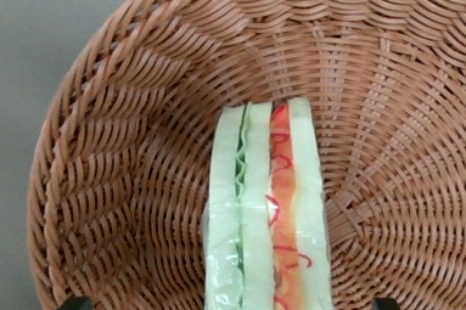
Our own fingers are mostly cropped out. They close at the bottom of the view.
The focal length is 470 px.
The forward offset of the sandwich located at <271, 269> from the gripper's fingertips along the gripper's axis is 23 millimeters.
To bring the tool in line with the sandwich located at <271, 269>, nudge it right.
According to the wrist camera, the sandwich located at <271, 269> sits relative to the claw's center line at 3 millimeters up.
